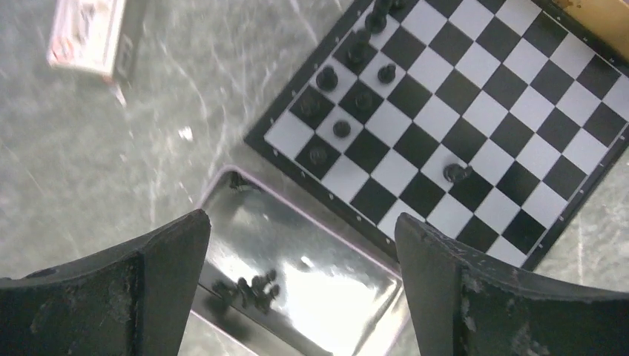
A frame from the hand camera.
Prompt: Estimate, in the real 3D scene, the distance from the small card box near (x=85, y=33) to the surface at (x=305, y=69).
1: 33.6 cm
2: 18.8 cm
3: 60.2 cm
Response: 2: 18.8 cm

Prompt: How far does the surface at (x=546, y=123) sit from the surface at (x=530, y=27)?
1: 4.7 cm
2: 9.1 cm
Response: 2: 9.1 cm

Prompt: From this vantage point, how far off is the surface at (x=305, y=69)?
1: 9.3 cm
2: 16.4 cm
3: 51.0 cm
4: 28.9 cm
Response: 4: 28.9 cm

